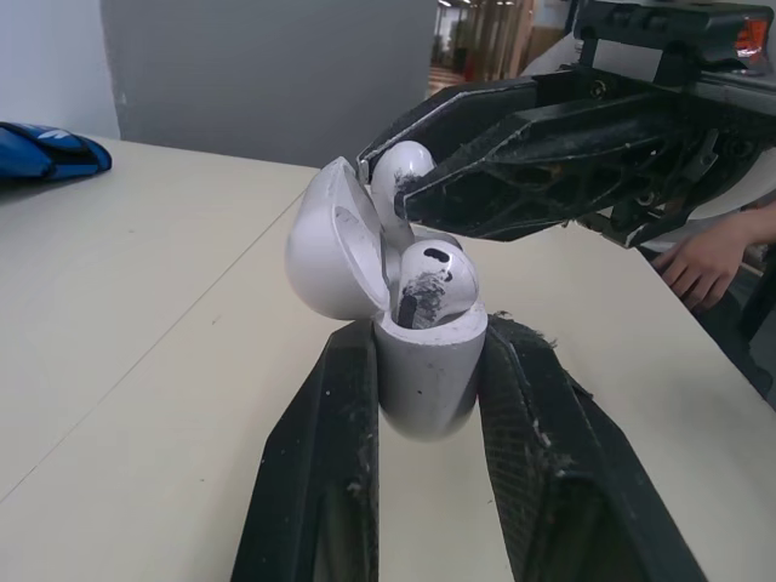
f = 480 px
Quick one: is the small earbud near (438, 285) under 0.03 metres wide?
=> Yes.
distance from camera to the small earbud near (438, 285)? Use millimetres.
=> 82
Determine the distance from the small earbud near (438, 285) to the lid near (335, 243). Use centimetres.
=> 1.9
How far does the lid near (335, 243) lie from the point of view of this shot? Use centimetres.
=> 7.9
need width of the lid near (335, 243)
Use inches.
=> 0.7
